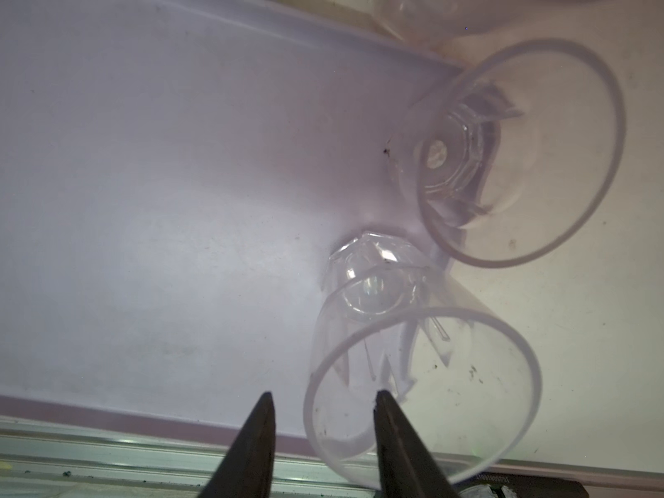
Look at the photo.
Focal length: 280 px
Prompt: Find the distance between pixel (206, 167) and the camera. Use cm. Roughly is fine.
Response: 15 centimeters

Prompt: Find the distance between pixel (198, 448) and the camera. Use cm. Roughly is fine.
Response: 24 centimeters

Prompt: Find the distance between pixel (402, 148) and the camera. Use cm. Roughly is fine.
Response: 16 centimeters

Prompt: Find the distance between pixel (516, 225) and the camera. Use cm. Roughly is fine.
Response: 18 centimeters

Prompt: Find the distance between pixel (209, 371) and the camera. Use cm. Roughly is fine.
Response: 20 centimeters

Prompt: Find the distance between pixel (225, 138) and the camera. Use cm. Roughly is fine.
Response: 15 centimeters

